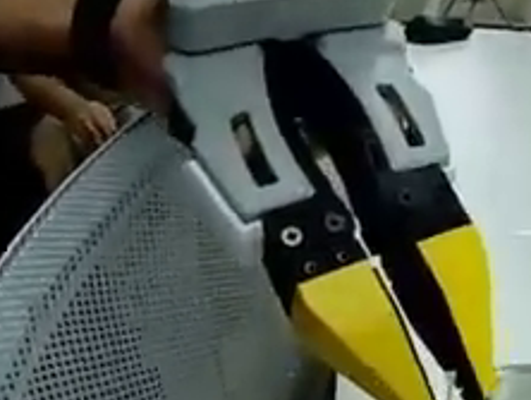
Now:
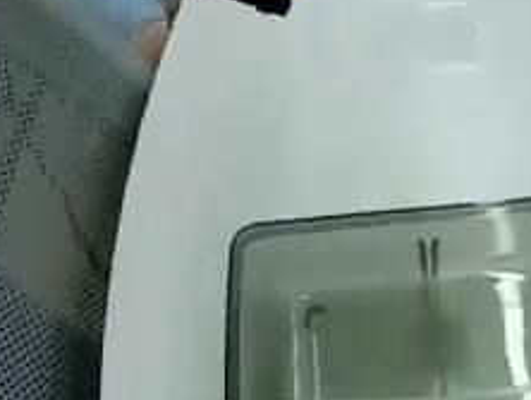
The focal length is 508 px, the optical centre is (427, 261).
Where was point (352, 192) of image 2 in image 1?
[515, 356]
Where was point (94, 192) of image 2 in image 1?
hidden
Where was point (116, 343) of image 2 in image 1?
out of view
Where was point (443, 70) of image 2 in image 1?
out of view
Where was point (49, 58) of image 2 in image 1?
hidden
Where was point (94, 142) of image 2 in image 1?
hidden
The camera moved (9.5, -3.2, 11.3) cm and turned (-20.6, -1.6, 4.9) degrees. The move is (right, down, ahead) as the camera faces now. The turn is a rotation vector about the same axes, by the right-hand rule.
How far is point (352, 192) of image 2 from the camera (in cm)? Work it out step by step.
In image 1: (515, 356)
Lens distortion: small
Corrected for the turn = (515, 356) rotated by (20.6, 1.6, -4.9) degrees = (530, 163)
Disparity in x = 530 - 352 = 178 px
Pixels from centre = 530 - 427 = 103 px
Depth = (focal length × move right - pixels from centre × move ahead) / disparity = (508 × 9.5 - 103 × 11.3) / 178 = (4826 - 1163.9) / 178 = 3662.1 / 178 = 20.6 cm
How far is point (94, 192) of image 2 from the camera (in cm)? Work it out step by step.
In image 1: hidden, so can't triangulate
Depth by eye ≈ 21.3 cm
